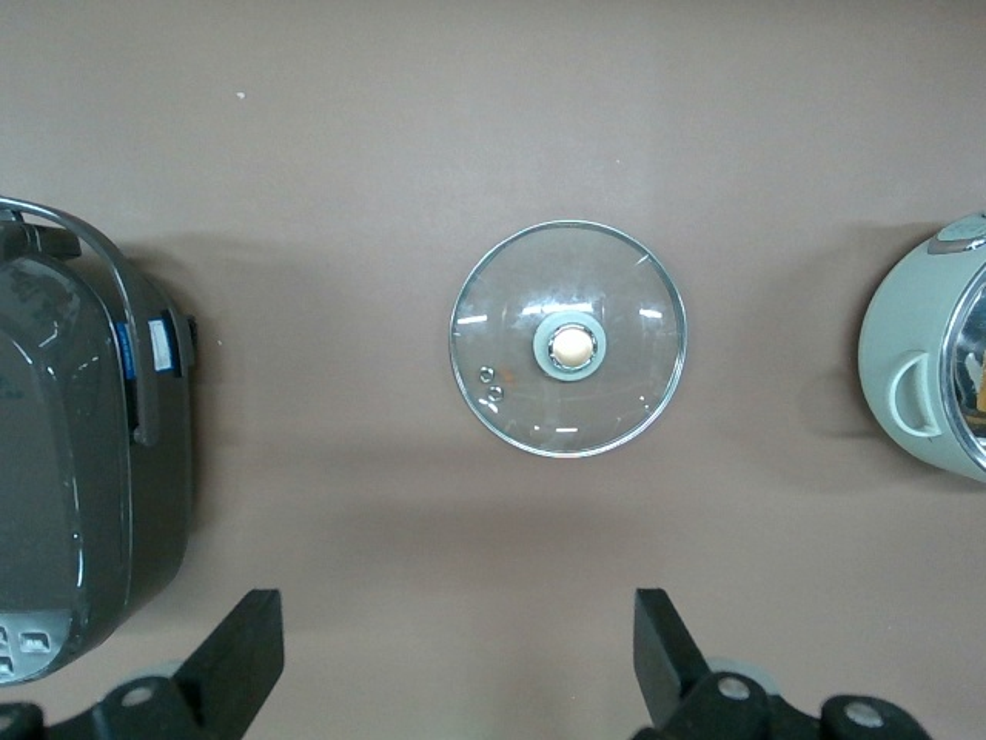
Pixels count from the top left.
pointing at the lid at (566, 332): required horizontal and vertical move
Right: 0.074 meters, up: 0.069 meters.

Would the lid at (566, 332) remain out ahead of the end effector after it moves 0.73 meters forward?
No.

